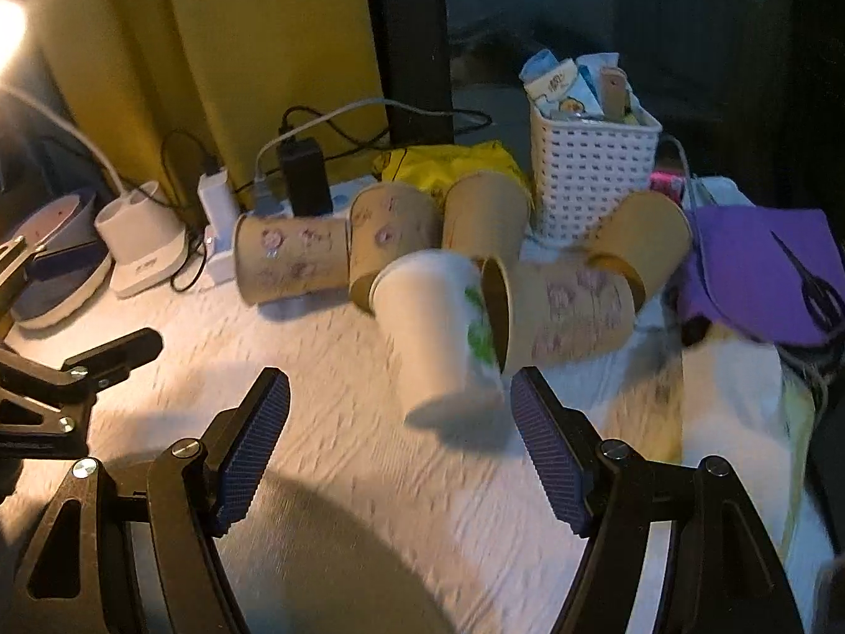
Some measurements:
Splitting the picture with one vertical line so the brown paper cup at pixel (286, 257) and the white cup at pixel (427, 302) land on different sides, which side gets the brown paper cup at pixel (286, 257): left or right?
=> left
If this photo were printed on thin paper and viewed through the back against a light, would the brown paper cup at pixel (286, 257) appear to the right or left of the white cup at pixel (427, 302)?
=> right
